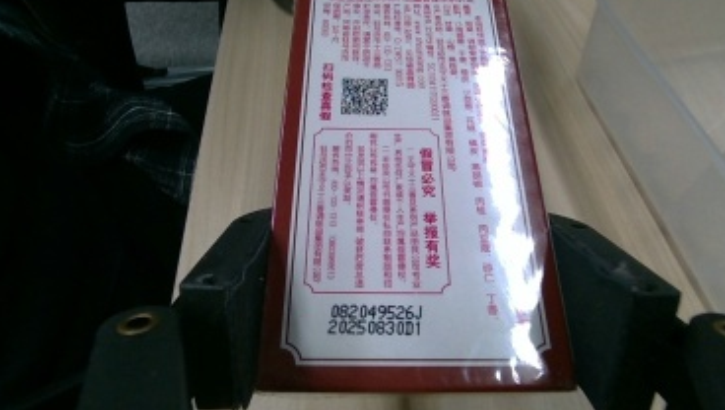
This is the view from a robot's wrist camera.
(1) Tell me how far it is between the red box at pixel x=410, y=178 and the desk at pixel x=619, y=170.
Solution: Approximately 16.5 centimetres
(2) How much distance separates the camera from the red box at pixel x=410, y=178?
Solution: Approximately 8.2 centimetres
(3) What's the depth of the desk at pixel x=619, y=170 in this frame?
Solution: Approximately 20.2 centimetres
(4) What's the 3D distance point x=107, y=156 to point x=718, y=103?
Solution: Approximately 37.6 centimetres
